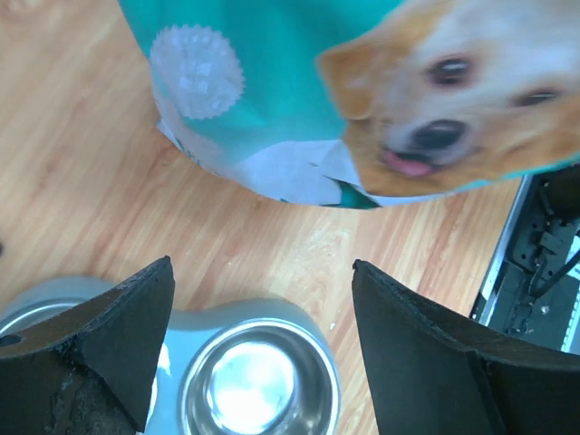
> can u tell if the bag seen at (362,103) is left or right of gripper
From what I can see, right.
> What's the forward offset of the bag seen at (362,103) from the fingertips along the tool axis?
Around 51 millimeters to go.
